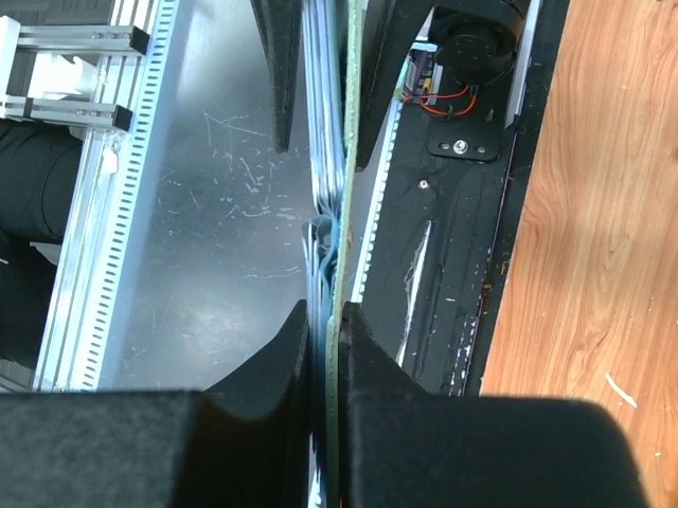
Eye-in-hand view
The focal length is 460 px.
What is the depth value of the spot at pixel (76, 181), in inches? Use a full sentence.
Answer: Along the camera's viewing axis, the spot at pixel (76, 181) is 27.1in out.
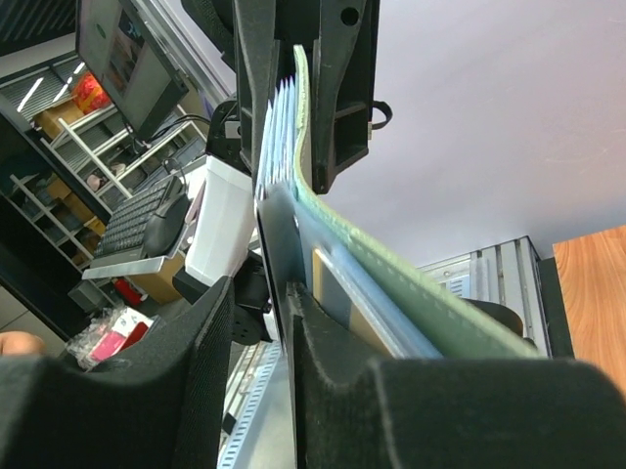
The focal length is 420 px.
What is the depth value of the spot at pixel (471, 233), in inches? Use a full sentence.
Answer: Along the camera's viewing axis, the spot at pixel (471, 233) is 27.9in out.
